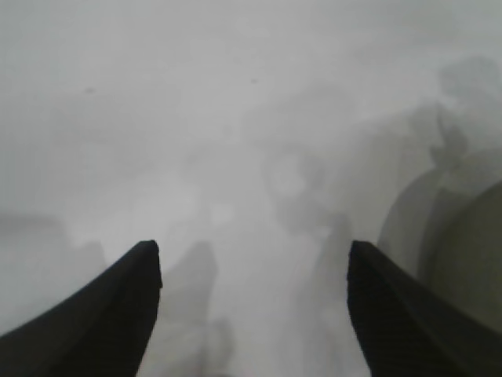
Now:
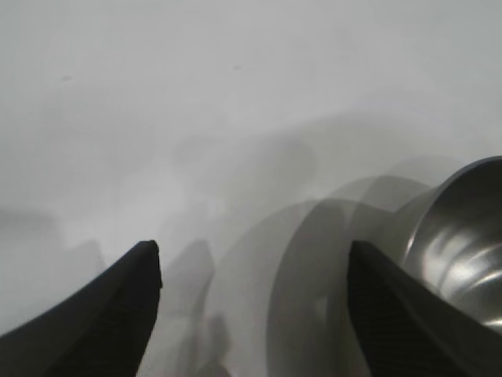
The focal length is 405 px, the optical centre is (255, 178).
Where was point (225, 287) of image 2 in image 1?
[230, 290]
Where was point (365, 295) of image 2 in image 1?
on the gripper
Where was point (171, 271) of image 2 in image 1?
[175, 274]
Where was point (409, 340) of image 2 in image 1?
on the gripper
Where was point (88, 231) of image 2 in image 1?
[91, 233]
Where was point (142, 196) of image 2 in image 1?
[146, 198]
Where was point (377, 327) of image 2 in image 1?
on the gripper
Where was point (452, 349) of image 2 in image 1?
on the gripper
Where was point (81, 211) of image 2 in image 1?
[84, 213]
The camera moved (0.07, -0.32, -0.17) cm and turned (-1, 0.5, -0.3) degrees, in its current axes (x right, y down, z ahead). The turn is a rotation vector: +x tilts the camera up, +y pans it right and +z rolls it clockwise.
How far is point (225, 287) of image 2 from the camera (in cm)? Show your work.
Same point in image 1: (230, 290)
Lens distortion: small
Corrected for the turn = (230, 290) rotated by (1, -0.5, 0.3) degrees = (226, 282)
Disparity in y = 282 - 287 = -5 px, too small to triangulate
Depth by eye ≈ 24.3 cm
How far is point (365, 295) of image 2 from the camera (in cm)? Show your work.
Same point in image 1: it moves with the camera, so can't triangulate
Depth by eye ≈ 10.8 cm
